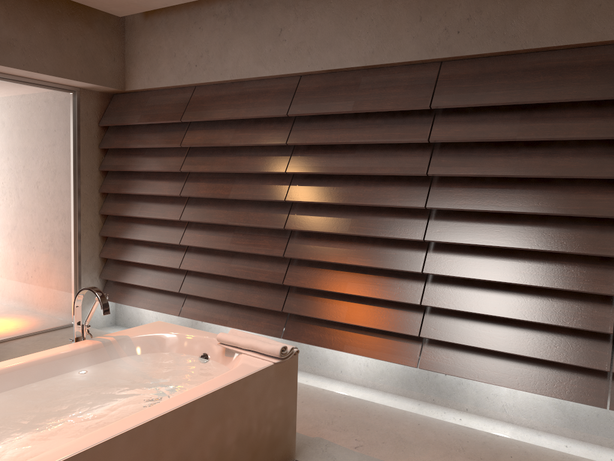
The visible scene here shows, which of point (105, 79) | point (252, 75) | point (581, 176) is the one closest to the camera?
point (581, 176)

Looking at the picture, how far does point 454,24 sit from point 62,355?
8.63 feet

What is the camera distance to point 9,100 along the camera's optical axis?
3957 mm

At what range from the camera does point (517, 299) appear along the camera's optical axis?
9.41 ft

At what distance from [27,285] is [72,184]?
0.89 metres

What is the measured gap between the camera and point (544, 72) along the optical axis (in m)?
2.77

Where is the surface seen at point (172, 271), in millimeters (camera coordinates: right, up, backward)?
(-1089, -332, -4301)

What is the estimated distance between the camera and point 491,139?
9.33ft

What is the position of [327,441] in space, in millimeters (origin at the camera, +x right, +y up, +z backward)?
(99, -1038, -2618)

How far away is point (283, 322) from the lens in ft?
12.2

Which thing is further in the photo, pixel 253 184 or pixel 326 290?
pixel 253 184

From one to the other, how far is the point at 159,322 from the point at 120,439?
1284 mm

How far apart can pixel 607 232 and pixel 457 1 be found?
148 cm

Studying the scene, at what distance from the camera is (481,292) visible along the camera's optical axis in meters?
2.97

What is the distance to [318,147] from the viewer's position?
3525 millimetres

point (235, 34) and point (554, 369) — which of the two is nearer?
point (554, 369)

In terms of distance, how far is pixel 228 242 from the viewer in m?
3.90

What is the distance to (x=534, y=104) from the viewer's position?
111 inches

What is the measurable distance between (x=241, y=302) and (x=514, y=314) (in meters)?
1.87

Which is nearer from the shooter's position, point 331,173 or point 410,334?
point 410,334

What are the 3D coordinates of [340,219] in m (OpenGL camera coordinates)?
(0.22, 0.07, -3.41)

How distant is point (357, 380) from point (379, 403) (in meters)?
0.32

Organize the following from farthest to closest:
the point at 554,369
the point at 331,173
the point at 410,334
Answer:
the point at 331,173
the point at 410,334
the point at 554,369
